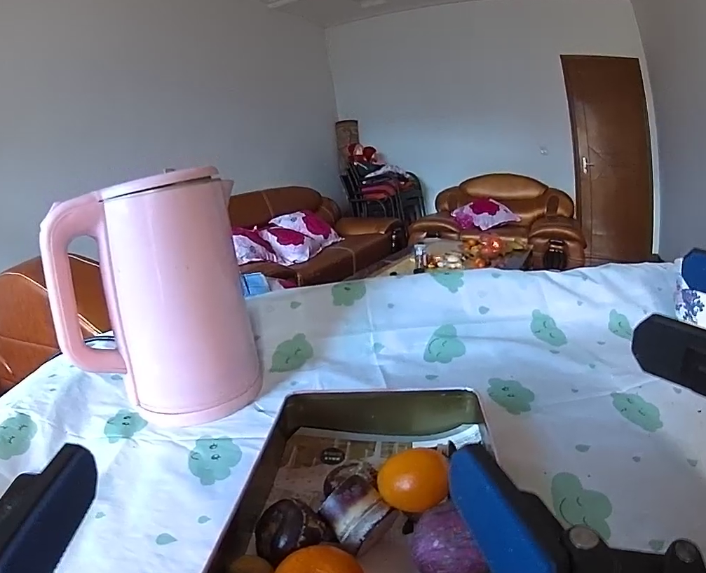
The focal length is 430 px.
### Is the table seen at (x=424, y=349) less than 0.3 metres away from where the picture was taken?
no

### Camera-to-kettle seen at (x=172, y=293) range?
about 0.34 metres

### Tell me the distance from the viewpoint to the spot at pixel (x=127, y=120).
about 2.41 metres

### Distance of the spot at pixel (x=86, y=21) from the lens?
about 2.01 metres

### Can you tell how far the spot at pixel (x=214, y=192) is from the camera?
about 0.36 metres

